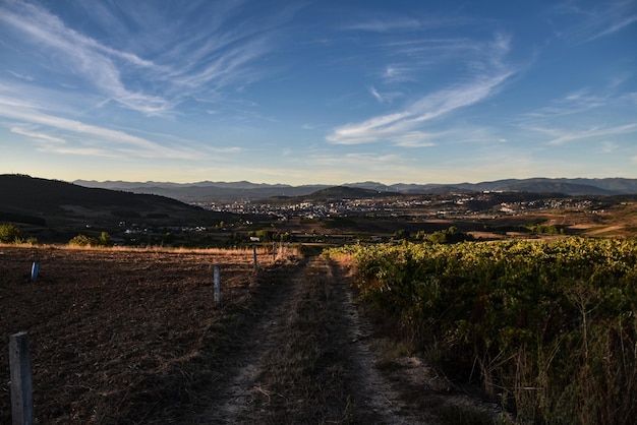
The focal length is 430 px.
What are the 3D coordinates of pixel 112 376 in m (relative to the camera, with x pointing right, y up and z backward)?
(-3.20, -2.55, -6.62)

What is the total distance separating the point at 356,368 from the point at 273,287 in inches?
373

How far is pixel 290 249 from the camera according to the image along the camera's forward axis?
36.9m

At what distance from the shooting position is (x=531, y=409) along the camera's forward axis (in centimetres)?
499

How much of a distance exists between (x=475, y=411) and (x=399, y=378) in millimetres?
1666

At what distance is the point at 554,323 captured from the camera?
257 inches

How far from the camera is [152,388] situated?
6160mm

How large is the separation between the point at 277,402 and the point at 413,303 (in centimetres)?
434

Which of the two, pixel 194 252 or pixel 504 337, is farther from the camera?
pixel 194 252

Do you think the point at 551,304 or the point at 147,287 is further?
the point at 147,287

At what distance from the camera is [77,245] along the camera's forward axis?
3325 centimetres

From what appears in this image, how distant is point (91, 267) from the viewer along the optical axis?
770 inches

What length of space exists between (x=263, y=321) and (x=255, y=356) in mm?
2924

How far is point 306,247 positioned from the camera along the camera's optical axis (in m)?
55.1

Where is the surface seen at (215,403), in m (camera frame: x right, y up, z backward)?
(-1.50, -2.77, -6.18)

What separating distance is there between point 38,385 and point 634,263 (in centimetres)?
1354

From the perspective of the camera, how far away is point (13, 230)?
3538 cm

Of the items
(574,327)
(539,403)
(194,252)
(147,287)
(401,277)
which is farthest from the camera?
(194,252)

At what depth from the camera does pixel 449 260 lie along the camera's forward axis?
13281 mm

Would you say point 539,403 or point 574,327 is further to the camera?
point 574,327

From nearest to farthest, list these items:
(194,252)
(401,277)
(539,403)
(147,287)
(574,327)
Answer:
(539,403)
(574,327)
(401,277)
(147,287)
(194,252)

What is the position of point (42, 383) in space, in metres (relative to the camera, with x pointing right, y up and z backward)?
(-4.12, -2.56, -6.36)

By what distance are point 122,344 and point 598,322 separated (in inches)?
321
